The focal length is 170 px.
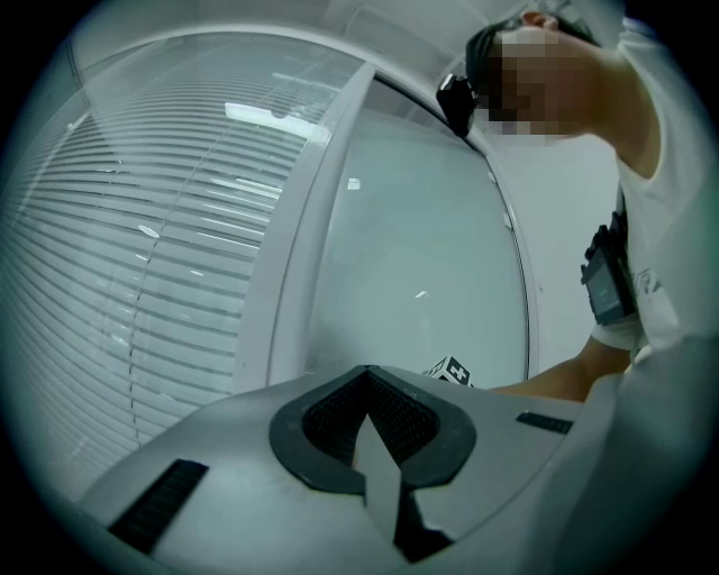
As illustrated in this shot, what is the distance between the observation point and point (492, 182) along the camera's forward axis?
88.4 centimetres

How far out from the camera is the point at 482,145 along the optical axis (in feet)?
3.158

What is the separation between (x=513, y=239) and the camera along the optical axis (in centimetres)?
78.5
